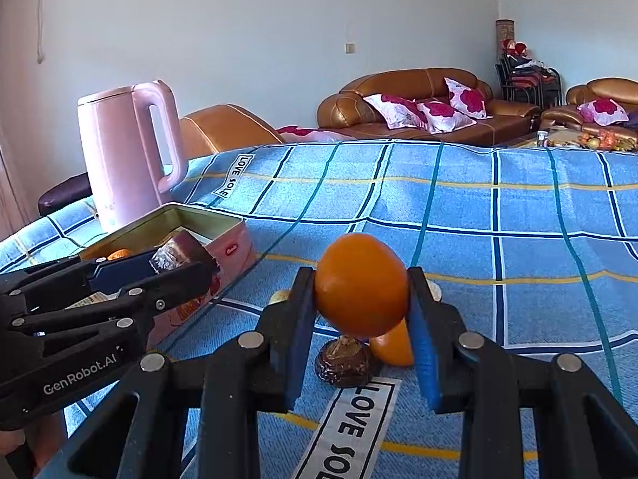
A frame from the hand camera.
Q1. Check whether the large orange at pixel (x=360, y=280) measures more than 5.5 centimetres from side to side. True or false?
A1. false

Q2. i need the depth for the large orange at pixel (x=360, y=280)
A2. I'd say 10.4 centimetres.

